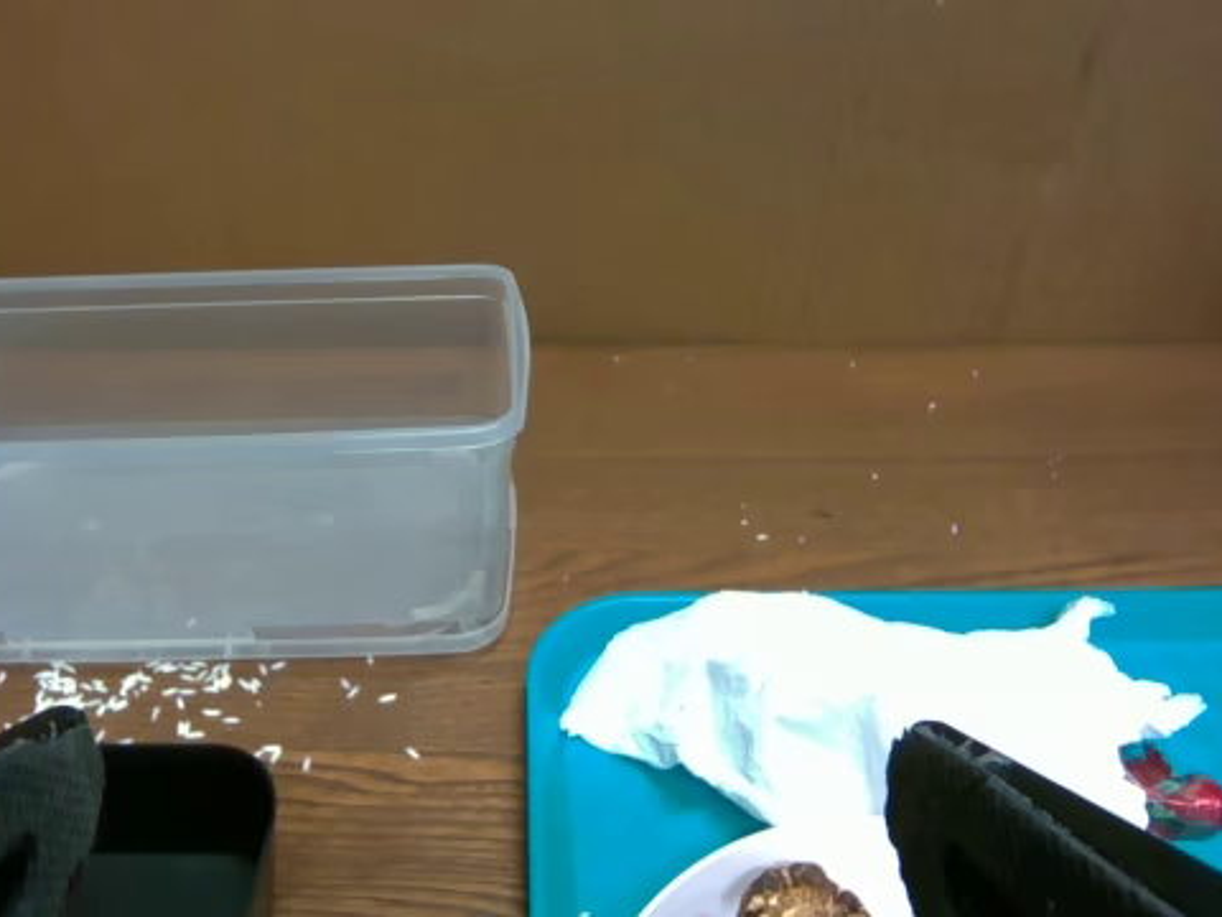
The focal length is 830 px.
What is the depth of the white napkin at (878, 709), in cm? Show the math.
Actual size ~ 20.8 cm
Edges: (568, 709), (1202, 709)
Size in the image = 1202 - 568 = 634 px
Depth = focal length * actual size / size in the image = 830 * 20.8 / 634 = 27.2 cm
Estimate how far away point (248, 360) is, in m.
0.455
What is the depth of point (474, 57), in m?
0.519
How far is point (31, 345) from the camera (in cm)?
45.2
